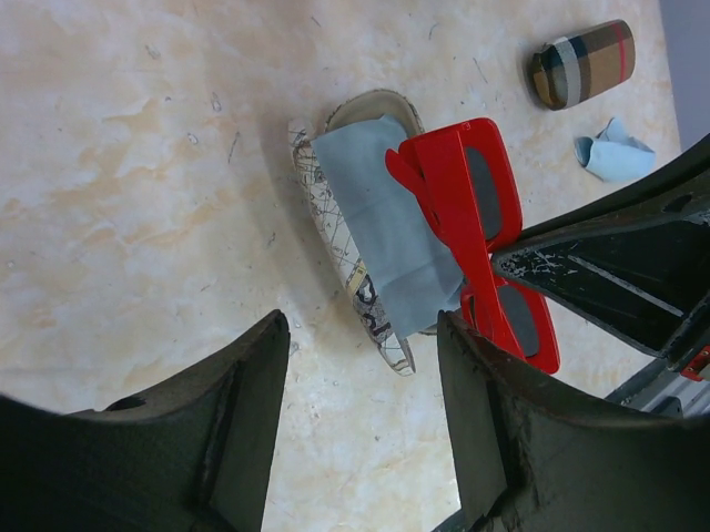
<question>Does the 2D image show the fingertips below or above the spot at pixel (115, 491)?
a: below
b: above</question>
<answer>b</answer>
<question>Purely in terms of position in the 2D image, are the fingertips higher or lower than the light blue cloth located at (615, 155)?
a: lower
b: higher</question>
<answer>a</answer>
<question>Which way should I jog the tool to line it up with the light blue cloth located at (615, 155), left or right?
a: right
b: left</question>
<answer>a</answer>
